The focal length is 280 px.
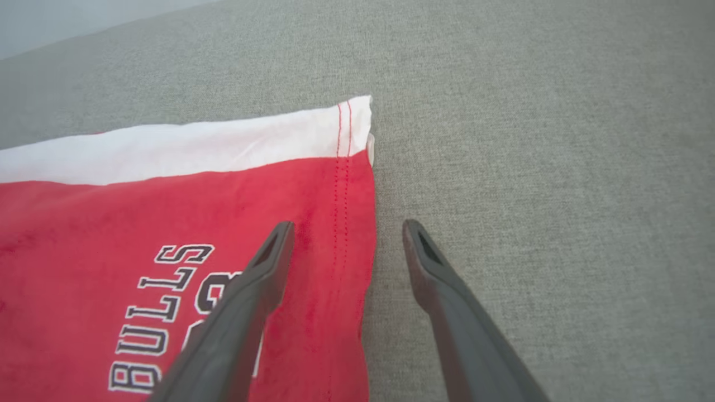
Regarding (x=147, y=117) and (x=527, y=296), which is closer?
(x=527, y=296)

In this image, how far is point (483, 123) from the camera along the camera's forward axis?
0.14 metres

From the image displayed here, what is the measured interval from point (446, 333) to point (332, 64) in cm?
17.7

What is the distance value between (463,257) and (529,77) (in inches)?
4.63

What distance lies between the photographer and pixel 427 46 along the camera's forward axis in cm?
17.6

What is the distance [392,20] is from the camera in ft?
0.64

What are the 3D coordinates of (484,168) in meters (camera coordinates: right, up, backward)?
(0.062, 0.027, -0.134)

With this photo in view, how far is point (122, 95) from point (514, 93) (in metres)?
0.27

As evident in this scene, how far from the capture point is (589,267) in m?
0.11

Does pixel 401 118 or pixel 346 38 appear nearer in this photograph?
pixel 401 118

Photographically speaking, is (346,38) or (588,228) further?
(346,38)

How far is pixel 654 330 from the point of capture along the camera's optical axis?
0.329 feet

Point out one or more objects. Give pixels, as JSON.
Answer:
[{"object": "red cloth", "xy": [167, 223]}]

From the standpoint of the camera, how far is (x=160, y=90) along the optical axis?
0.19 metres

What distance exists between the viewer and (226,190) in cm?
13.9

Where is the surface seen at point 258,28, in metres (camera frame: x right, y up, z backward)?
(-0.082, 0.158, -0.216)

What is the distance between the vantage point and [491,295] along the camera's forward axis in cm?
11.3

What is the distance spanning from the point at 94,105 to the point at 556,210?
0.32 meters
